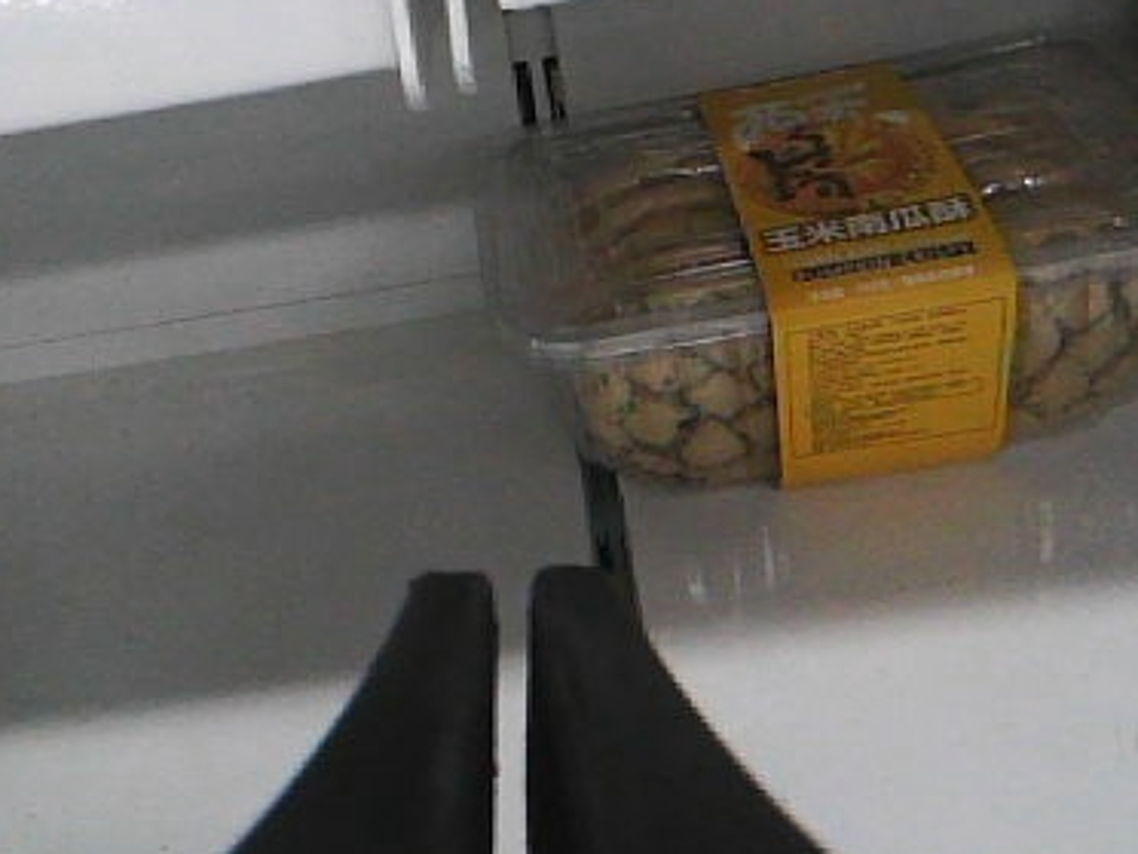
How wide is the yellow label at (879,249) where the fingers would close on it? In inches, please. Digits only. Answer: 2.9
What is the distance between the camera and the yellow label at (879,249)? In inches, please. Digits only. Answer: 18.2
